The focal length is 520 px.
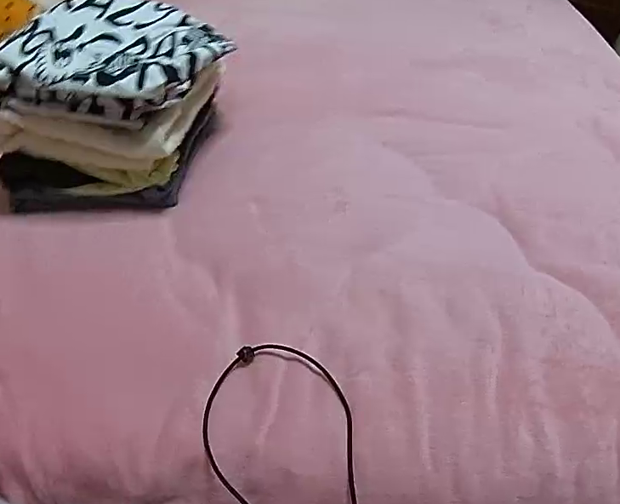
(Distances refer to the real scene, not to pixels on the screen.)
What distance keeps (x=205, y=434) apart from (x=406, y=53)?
96.3 cm

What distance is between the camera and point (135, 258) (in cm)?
66.0

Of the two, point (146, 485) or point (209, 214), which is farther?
point (209, 214)

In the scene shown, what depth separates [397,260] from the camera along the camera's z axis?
2.121ft

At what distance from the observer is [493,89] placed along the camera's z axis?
102.9 cm

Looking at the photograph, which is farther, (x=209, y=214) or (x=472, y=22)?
(x=472, y=22)

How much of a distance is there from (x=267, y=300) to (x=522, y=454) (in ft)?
1.078

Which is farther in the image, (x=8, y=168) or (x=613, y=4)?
(x=613, y=4)

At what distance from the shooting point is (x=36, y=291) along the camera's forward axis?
623 mm

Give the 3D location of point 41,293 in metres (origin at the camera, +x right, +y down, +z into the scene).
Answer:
(-0.349, 0.038, 0.621)

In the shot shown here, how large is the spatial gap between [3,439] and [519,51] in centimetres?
132.7

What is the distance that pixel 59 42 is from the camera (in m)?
0.671

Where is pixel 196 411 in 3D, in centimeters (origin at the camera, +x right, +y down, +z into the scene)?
(-11.8, 15.9, 50.9)

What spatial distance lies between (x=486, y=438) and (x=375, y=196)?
376mm

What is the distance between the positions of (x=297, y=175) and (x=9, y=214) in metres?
0.454

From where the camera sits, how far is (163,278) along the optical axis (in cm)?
63.3

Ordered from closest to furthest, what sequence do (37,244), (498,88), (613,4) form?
1. (37,244)
2. (498,88)
3. (613,4)

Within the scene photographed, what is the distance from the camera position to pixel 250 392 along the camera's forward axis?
523mm

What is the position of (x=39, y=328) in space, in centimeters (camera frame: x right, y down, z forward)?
(-33.3, 7.8, 58.2)

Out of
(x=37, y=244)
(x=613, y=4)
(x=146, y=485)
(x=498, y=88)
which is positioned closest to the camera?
(x=146, y=485)

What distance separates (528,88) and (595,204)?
1.378 feet

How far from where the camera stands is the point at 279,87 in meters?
0.997

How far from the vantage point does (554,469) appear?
1.492ft
